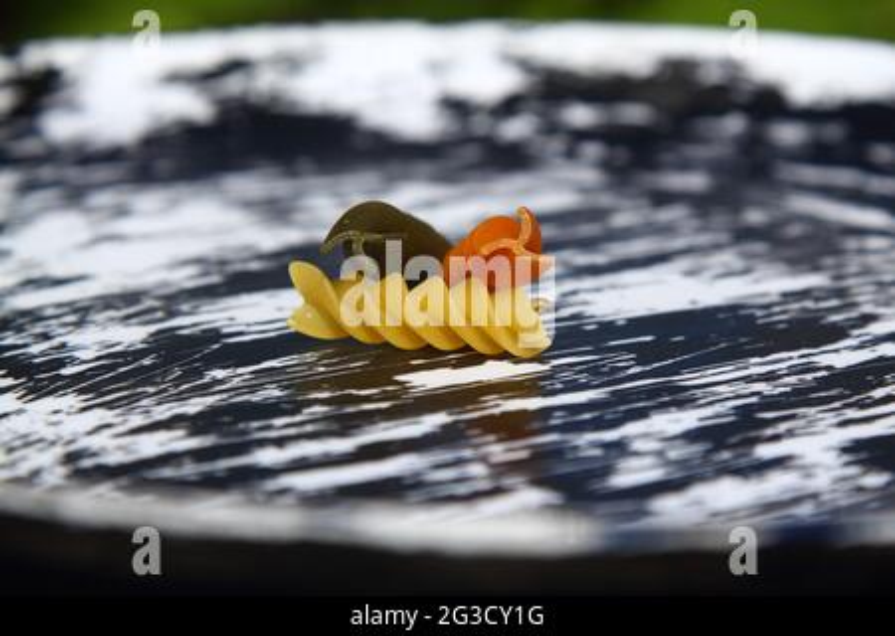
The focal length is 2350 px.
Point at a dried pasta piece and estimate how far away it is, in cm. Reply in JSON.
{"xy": [418, 313], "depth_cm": 35.1}
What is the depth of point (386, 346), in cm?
35.7
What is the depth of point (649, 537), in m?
0.265
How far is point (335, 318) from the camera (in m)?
0.359
